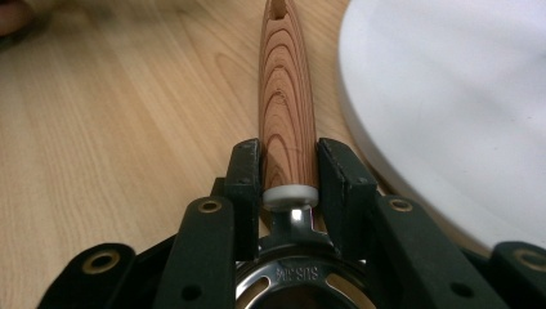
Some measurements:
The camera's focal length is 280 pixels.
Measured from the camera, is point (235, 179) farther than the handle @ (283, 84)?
no
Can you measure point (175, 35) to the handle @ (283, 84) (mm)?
around 98 mm
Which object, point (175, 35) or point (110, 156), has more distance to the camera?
point (175, 35)
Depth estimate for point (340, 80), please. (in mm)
around 124 mm
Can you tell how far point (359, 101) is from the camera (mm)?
around 114 mm
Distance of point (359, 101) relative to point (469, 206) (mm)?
around 54 mm
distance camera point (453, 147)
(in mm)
around 103 mm
